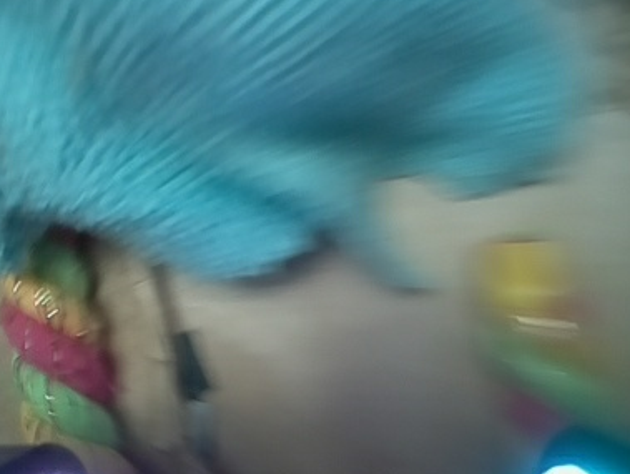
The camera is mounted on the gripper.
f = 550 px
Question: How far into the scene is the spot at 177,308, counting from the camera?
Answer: ~11.0 cm

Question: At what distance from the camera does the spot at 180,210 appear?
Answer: ~7.6 cm

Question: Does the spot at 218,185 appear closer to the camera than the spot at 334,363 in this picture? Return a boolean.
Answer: true

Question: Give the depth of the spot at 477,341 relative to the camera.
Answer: ~10.5 cm

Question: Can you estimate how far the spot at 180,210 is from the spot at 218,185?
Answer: ~0.6 cm

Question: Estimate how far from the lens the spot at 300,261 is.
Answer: ~10.9 cm

